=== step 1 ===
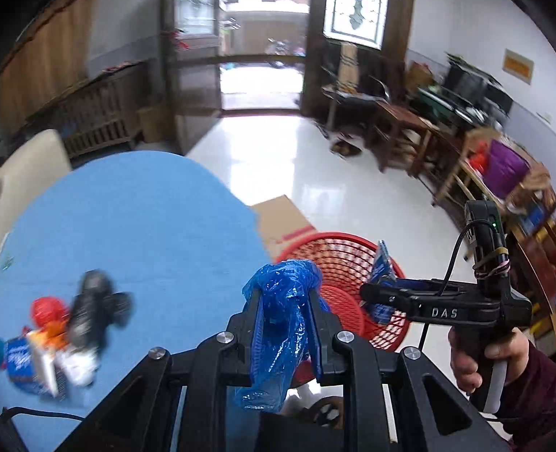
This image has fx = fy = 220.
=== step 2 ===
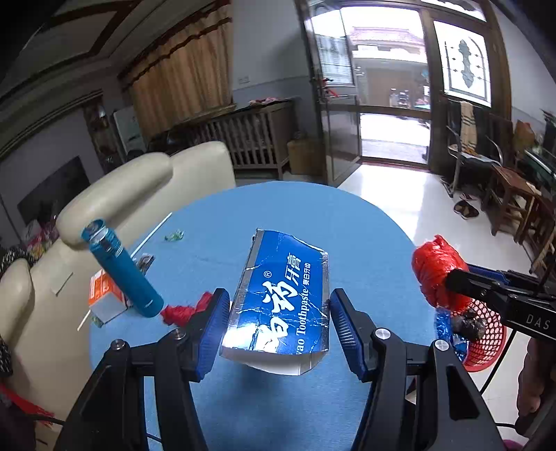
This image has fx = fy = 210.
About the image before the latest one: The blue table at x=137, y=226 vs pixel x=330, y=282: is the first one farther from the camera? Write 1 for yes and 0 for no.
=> 0
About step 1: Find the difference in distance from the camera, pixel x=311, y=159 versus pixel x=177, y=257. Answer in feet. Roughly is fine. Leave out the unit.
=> 4
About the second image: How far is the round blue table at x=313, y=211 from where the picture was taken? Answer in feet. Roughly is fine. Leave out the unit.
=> 2
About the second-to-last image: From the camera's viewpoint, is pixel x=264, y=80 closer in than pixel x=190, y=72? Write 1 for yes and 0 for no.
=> 0
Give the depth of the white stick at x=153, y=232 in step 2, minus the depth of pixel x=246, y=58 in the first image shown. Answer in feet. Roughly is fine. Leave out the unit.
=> -4
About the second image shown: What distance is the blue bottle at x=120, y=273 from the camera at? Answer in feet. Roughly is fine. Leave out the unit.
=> 1
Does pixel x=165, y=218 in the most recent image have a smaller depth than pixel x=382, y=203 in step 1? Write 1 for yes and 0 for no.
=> 1
